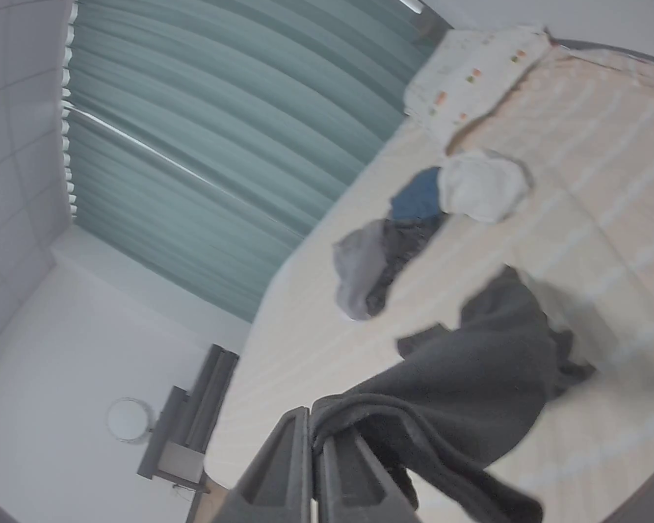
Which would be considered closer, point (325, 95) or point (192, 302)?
point (325, 95)

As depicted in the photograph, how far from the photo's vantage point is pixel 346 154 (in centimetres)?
160.1

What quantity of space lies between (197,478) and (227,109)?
344.5 centimetres

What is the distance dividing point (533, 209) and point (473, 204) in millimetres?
97

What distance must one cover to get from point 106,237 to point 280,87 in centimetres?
269.9

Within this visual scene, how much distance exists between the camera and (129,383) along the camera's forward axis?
2.18 m

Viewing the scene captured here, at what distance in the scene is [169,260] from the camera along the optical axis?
8.246 ft

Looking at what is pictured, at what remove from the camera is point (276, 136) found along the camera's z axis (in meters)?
1.56

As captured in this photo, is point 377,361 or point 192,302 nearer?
point 377,361

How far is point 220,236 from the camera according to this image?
2202 mm

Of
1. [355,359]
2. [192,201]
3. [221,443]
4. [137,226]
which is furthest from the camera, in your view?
[137,226]

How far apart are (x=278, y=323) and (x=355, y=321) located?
68.5 cm

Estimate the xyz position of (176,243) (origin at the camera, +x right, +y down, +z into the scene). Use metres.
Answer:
(-1.522, -0.202, 2.323)

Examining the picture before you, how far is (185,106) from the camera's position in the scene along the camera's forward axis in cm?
144.0

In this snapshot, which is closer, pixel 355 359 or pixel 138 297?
pixel 355 359

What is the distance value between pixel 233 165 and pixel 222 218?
525 millimetres

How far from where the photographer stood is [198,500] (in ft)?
6.10

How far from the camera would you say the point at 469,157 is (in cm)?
40.6

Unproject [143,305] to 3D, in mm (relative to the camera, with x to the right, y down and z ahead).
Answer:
(-2087, 481, 2441)

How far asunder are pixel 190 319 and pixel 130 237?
1177mm

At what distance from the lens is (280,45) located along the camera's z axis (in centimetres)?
118.4

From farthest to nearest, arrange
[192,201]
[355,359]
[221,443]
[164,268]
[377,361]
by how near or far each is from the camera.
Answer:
[164,268]
[192,201]
[221,443]
[355,359]
[377,361]

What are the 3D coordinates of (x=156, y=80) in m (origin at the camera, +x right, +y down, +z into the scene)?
(-1.129, -1.262, 1.303)
